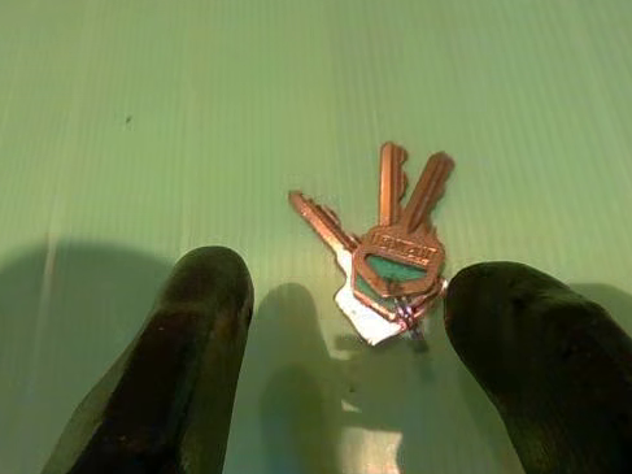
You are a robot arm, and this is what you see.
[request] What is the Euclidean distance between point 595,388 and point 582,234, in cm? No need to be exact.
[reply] 7 centimetres.
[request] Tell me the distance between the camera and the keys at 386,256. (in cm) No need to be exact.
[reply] 13 centimetres.
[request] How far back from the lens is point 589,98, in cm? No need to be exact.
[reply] 14 centimetres.
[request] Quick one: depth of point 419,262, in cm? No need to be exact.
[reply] 13 centimetres.
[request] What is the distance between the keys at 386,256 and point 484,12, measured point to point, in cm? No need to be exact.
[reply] 9 centimetres.
